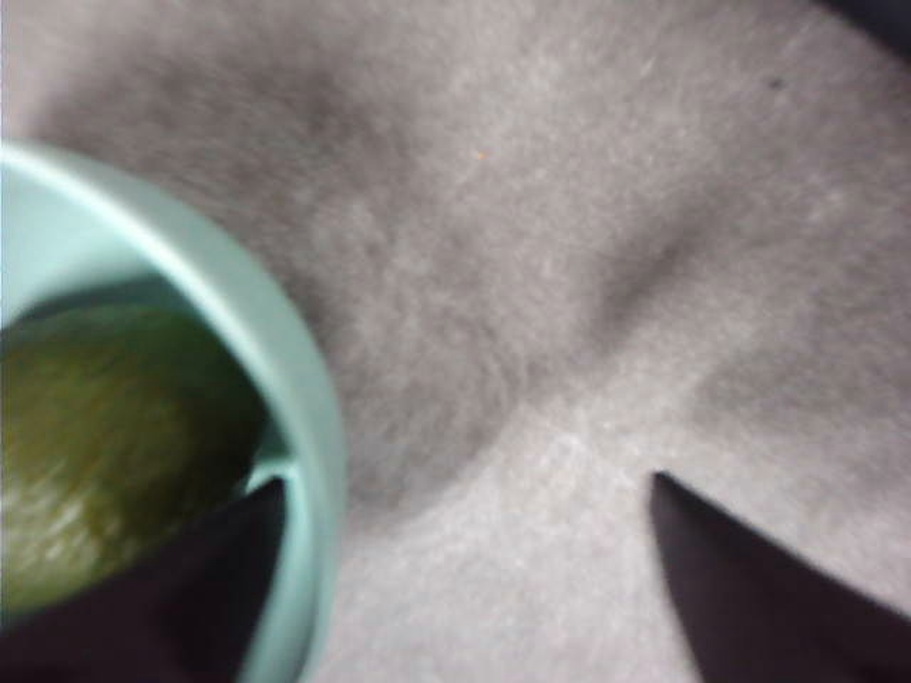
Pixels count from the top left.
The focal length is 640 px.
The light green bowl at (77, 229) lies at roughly 0.123 m from the camera.
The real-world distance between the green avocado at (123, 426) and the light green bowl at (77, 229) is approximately 0.044 m.
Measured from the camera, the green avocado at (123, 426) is 0.104 m away.
